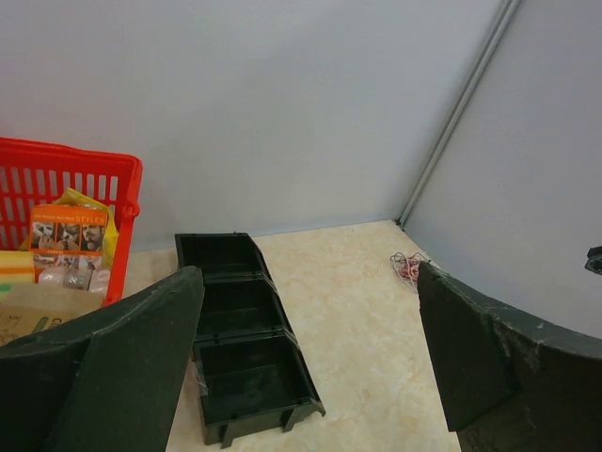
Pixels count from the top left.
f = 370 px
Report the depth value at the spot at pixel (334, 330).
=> 0.707 metres
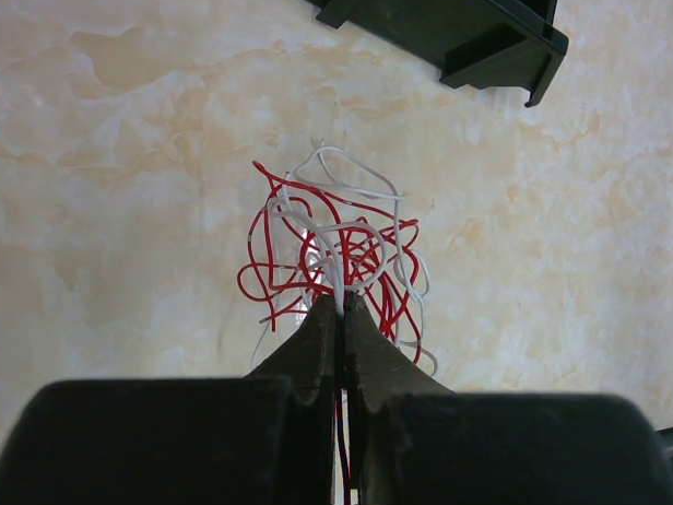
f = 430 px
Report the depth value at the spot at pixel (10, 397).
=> 0.186 metres
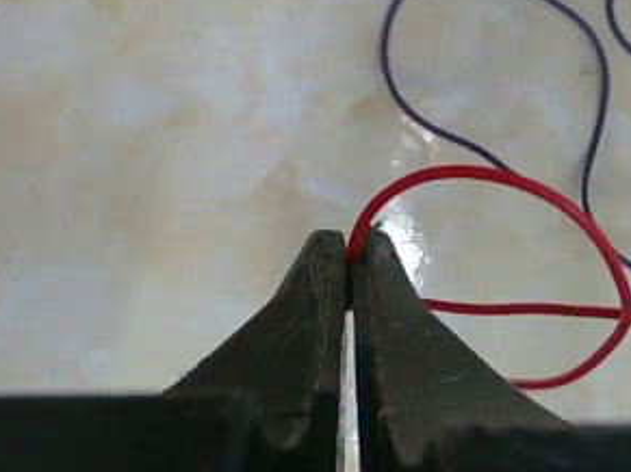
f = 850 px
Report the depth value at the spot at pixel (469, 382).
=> 0.084 metres
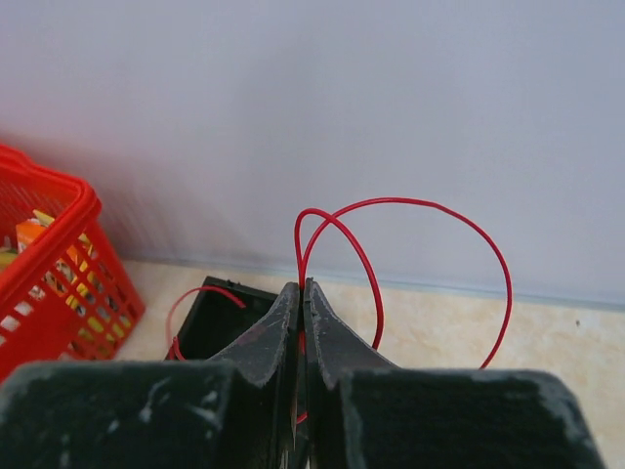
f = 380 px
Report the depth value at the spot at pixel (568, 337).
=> 0.499 metres
